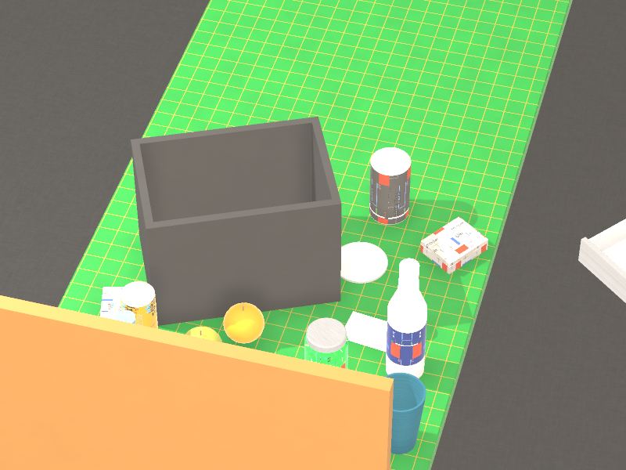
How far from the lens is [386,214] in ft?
11.055

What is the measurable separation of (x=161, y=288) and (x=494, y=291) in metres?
1.461

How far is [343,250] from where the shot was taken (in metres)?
3.346

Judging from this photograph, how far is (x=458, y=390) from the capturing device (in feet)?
14.093

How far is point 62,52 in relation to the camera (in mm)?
5055

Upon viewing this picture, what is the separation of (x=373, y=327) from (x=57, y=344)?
0.790 meters

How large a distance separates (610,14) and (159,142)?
2.216m

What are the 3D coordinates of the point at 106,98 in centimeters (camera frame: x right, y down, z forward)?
(-49.8, -33.0, 493.7)

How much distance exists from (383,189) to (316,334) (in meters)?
0.370

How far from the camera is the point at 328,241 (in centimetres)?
317.0

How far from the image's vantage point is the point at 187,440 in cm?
259.3

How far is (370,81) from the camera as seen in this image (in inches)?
143.36

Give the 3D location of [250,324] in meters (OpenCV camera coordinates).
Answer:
(-0.098, 0.139, 3.172)

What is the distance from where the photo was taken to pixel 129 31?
5.110 m

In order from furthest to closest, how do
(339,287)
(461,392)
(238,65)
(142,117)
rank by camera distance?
(142,117)
(461,392)
(238,65)
(339,287)

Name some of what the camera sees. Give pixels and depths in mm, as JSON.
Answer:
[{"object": "coaster", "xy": [362, 262], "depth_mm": 3326}, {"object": "box", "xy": [367, 330], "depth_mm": 3197}]

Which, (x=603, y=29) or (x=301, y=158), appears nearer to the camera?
(x=301, y=158)

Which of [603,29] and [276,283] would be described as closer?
[276,283]
